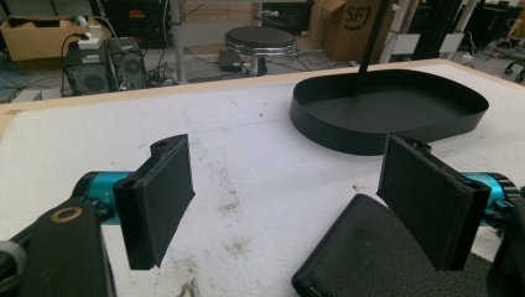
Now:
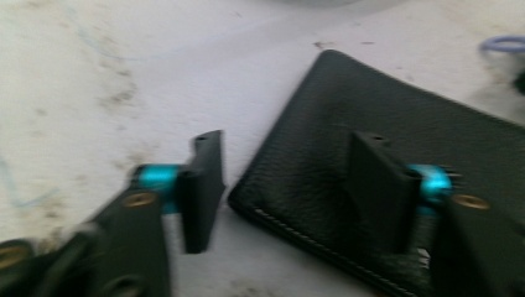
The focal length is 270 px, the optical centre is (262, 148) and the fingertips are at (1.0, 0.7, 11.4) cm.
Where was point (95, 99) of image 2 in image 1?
[216, 206]
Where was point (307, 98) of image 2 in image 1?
[345, 224]
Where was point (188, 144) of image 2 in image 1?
[268, 242]
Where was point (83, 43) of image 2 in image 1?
[210, 171]
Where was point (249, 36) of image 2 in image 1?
[309, 177]
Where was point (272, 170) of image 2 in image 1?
[322, 265]
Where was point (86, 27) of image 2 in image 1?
[212, 161]
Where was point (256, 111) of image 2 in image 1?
[311, 227]
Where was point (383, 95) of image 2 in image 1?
[398, 230]
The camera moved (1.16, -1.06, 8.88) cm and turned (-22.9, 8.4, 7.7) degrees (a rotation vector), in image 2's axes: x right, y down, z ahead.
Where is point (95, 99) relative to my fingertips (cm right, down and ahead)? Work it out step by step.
Match in image 1: (216, 206)
Lens distortion: small
With the camera's turn undone = (216, 206) rotated by (22.9, -8.4, -7.7) degrees = (175, 105)
Disparity in x = 175 - 95 = 80 px
Pixels from centre = 175 - 262 = -87 px
Depth = (focal length * move right - pixels from centre * move ahead) / disparity = (270 * 1.16 - (-87) * 8.88) / 80 = (313.2 - (-772.56)) / 80 = 1085.76 / 80 = 13.6 cm
Right of the camera = (x - centre x) * depth / focal length = (95 - 262) * 13.6 / 270 = -8.4 cm
Down from the camera = (y - centre y) * depth / focal length = (99 - 148) * 13.6 / 270 = -2.5 cm
Offset = (right, down, depth) - fingertips = (-8.4, -2.5, 13.6) - (1.0, 0.7, 11.4) = (-9.4, -3.2, 2.2) cm
Would closing now pinch that exact spot? no
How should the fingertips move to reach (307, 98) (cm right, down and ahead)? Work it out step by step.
Match in image 1: (345, 224)
Lens distortion: small
With the camera's turn undone = (345, 224) rotated by (22.9, -8.4, -7.7) degrees = (303, 105)
Disparity in y = 105 - 98 = 7 px, too small to triangulate
Estimated depth: about 14.0 cm
Right of the camera = (x - centre x) * depth / focal length = (307 - 262) * 14.0 / 270 = 2.3 cm
Down from the camera = (y - centre y) * depth / focal length = (98 - 148) * 14.0 / 270 = -2.6 cm
Offset = (right, down, depth) - fingertips = (2.3, -2.6, 14.0) - (1.0, 0.7, 11.4) = (1.3, -3.3, 2.6) cm
Would closing now pinch that exact spot? no
